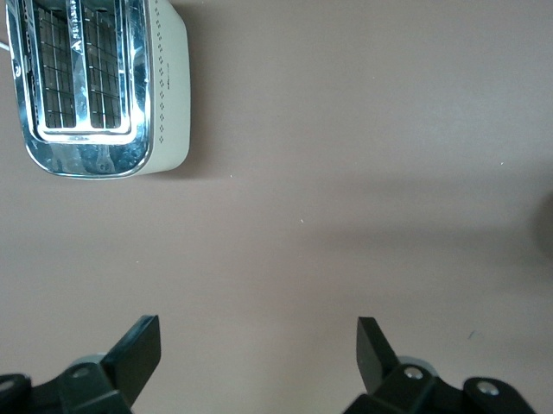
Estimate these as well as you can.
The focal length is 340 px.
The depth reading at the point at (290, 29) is 0.519 m.
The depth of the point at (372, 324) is 0.140 m.
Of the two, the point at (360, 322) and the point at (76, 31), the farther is the point at (76, 31).
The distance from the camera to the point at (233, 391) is 0.629 m.
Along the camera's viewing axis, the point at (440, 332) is 0.601 m out.
